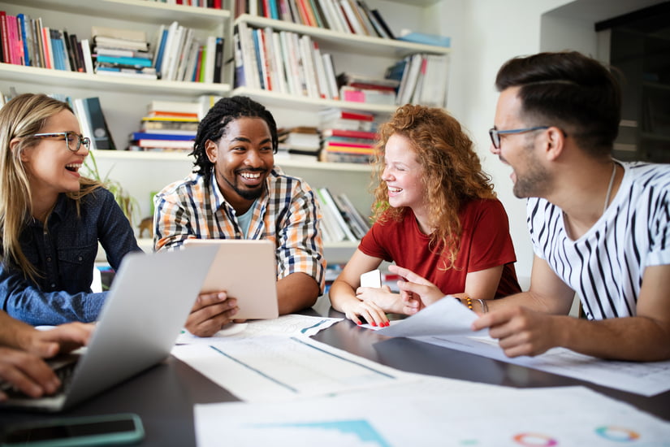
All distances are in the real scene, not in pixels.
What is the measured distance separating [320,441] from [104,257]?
2.31 m

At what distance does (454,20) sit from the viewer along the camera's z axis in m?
3.40

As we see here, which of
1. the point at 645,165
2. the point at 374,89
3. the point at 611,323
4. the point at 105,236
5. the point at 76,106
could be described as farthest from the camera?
the point at 374,89

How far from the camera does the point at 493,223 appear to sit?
1.64 m

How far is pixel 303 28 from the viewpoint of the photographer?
2.96 m

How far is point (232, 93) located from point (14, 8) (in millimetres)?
1058

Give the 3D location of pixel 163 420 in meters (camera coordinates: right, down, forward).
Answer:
(-0.21, 0.24, 0.68)

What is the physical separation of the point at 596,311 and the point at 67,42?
2497mm

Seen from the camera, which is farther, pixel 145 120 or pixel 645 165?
pixel 145 120

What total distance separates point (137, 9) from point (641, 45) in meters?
2.49

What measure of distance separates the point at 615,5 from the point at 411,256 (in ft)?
6.13

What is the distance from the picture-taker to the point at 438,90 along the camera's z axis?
3273 mm

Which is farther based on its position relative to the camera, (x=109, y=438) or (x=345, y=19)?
(x=345, y=19)

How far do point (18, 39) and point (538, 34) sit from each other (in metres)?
2.47

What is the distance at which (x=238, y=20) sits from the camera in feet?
9.34

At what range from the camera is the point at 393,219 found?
1829 millimetres

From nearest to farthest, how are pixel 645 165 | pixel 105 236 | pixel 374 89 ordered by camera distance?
1. pixel 645 165
2. pixel 105 236
3. pixel 374 89

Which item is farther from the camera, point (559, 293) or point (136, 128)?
point (136, 128)

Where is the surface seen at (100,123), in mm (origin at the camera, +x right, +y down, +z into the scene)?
(-1106, -473, 2664)

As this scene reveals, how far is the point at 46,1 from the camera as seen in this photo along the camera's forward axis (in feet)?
8.67

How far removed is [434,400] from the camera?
29.5 inches

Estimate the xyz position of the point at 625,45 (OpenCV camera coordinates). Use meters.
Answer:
(1.50, -0.92, 2.92)

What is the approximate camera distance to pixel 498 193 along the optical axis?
307cm
